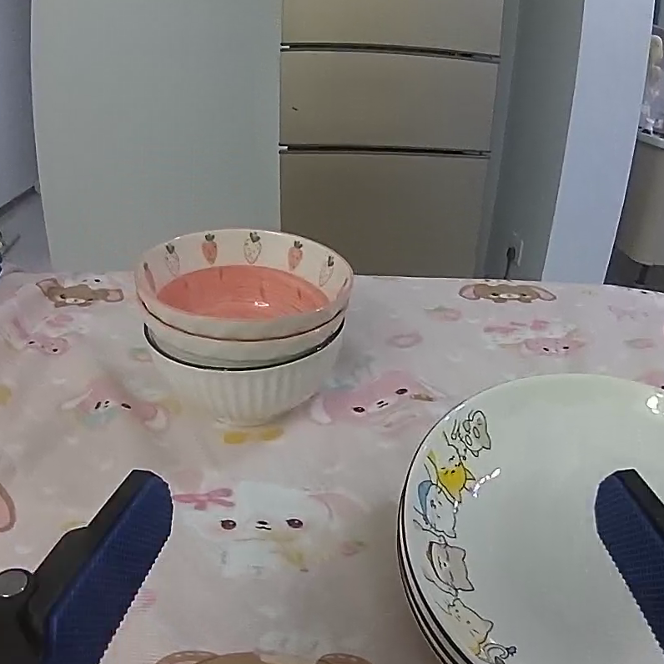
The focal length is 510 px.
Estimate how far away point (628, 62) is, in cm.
120.3
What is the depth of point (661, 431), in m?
0.264
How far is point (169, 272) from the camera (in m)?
0.295
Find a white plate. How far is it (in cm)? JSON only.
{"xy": [516, 577], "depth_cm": 20.6}
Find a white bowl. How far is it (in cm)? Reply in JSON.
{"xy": [238, 396], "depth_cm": 25.7}
